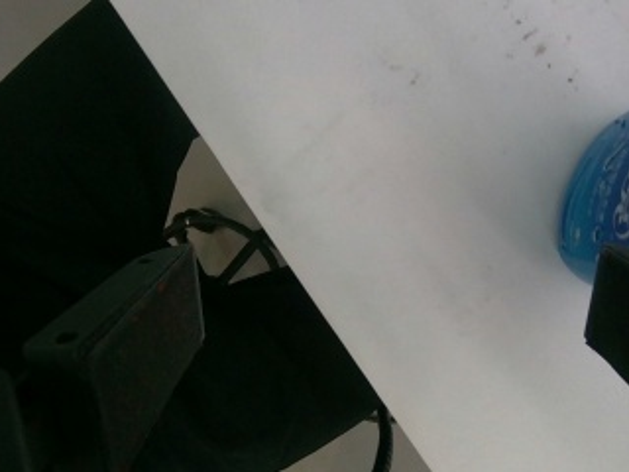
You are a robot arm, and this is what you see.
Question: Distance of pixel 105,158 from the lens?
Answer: 0.412 meters

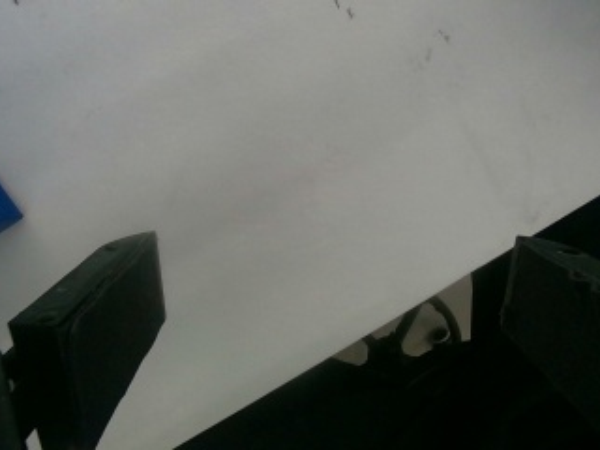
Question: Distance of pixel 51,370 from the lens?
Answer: 0.061 meters

